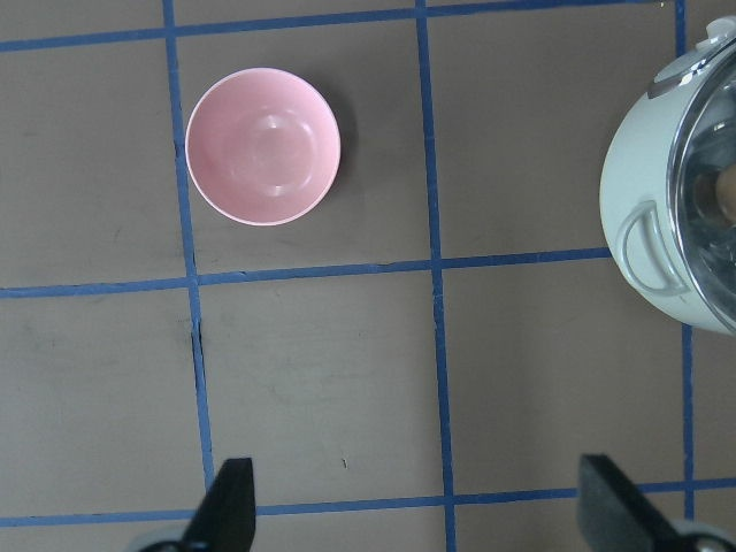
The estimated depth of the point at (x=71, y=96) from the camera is 513 millimetres.
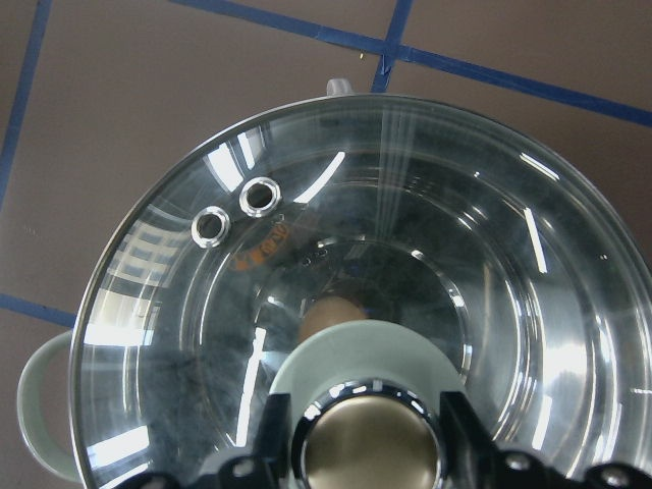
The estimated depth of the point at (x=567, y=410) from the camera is 206 millimetres.
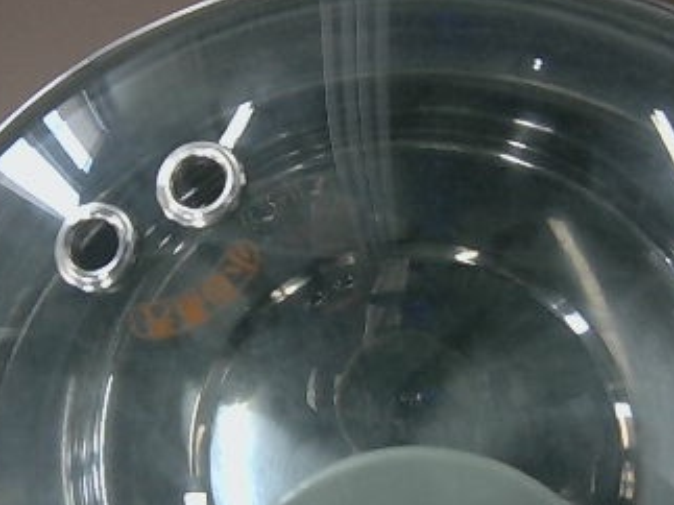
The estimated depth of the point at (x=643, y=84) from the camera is 201 millimetres.
